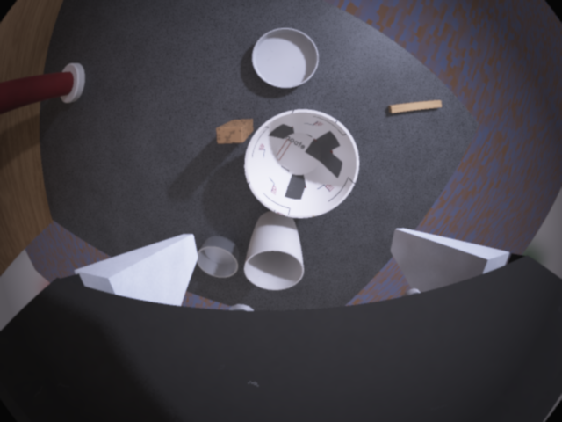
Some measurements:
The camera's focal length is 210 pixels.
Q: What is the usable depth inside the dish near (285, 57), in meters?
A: 0.017 meters
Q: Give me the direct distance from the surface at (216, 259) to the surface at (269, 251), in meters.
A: 0.138 meters
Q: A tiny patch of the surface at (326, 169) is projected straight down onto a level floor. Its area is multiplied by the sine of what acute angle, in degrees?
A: 31 degrees
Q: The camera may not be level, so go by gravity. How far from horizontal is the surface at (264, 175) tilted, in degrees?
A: 61 degrees
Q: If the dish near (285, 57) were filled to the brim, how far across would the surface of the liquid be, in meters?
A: 0.092 meters
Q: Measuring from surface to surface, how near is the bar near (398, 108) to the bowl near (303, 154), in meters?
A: 0.114 meters
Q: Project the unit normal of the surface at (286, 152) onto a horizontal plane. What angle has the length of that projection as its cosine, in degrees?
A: 90 degrees
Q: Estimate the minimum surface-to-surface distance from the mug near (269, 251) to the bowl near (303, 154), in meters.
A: 0.031 meters
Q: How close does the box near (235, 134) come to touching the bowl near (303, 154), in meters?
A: 0.007 meters
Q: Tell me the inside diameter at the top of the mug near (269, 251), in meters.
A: 0.088 meters
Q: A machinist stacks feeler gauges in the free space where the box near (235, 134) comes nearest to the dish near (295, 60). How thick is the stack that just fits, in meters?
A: 0.061 meters
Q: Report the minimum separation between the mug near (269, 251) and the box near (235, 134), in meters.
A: 0.145 meters
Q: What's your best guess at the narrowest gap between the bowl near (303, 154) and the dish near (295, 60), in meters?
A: 0.053 meters
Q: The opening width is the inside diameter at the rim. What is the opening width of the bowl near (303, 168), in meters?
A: 0.149 meters
